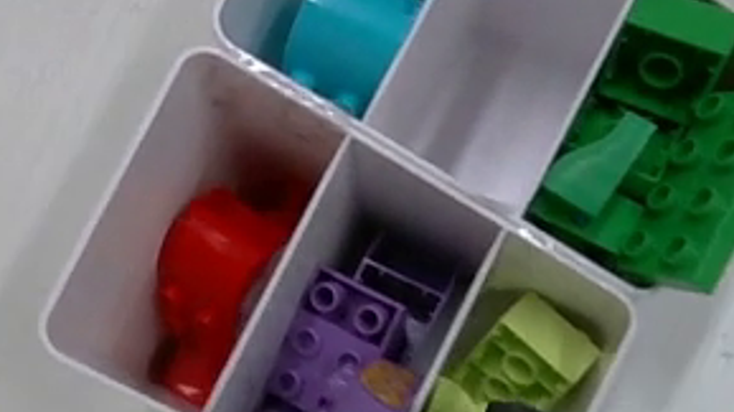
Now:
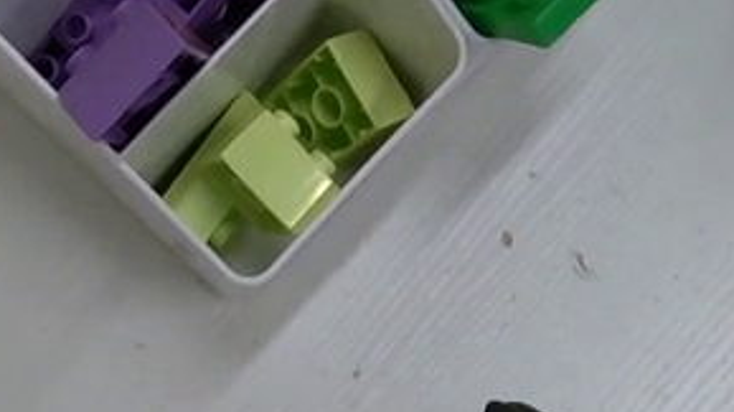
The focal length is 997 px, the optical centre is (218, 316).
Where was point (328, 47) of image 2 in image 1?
[504, 322]
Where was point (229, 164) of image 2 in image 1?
out of view
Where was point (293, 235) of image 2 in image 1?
out of view
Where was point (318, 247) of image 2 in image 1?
out of view
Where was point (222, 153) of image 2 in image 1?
out of view
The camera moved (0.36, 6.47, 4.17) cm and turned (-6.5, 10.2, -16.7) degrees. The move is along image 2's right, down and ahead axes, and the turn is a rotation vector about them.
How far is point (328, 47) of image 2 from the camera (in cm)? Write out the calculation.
Match in image 1: (504, 322)
Lens distortion: small
With the camera's turn undone = (504, 322) rotated by (6.5, -10.2, 16.7) degrees = (325, 266)
Disparity in y = 266 - 47 = 219 px
Pixels from centre = 266 - 316 = -50 px
Depth = (focal length × move down - pixels from centre × move ahead) / disparity = (997 × 6.47 - (-50) × 4.17) / 219 = (6450.59 - (-208.5)) / 219 = 6659.09 / 219 = 30.4 cm
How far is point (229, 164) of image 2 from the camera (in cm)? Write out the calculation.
Match in image 1: out of view, so can't triangulate
Depth by eye ≈ 27.5 cm
